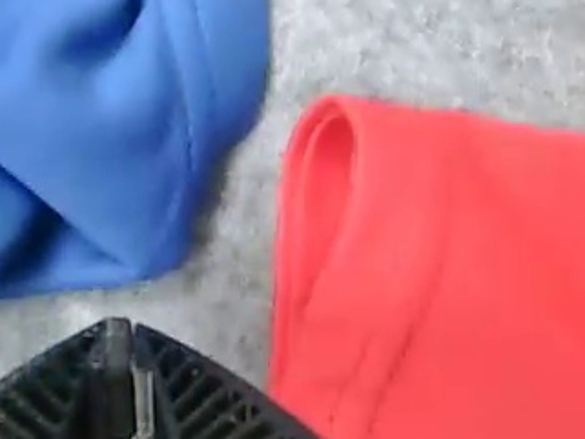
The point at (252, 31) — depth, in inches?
roughly 6.0 in

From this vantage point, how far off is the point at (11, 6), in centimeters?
roughly 13.2 cm

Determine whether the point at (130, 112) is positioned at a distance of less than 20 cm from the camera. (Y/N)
Y

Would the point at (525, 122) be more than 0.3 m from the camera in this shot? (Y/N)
N

